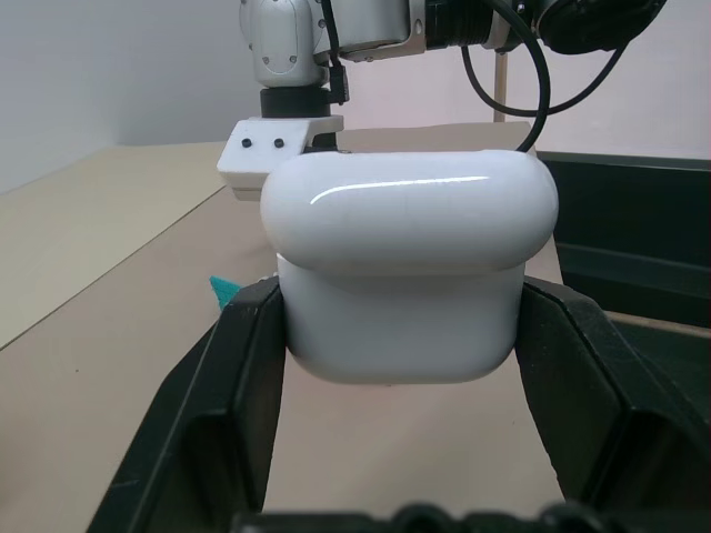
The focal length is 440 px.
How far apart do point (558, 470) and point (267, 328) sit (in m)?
0.055

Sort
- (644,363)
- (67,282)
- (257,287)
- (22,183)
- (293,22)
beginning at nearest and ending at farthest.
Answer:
(644,363) → (257,287) → (293,22) → (67,282) → (22,183)

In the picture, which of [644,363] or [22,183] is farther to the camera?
[22,183]

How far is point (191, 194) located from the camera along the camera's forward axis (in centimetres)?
56.5

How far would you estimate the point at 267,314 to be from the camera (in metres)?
0.081

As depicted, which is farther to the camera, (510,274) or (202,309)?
(202,309)

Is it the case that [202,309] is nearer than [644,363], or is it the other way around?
[644,363]

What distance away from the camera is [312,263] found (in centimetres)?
7.6

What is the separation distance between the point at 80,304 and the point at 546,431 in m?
0.386

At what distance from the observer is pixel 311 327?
0.087 m

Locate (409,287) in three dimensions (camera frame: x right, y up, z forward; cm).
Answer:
(1.0, -0.4, 8.3)

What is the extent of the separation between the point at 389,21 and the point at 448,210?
0.774ft

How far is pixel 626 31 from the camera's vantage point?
26.4 centimetres

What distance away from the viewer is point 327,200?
0.233ft

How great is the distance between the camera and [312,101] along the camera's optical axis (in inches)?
11.56

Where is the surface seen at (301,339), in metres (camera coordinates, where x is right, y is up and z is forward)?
(-0.011, -0.015, 0.090)

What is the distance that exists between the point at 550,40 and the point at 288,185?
0.892 feet

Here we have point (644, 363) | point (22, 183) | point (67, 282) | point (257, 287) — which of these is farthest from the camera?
point (22, 183)

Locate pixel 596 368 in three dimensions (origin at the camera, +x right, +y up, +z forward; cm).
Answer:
(3.5, -1.5, 6.3)

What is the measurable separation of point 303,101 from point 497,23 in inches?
5.35

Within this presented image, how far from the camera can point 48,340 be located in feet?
1.057

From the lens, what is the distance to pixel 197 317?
0.320 m

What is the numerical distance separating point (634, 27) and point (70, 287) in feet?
1.551
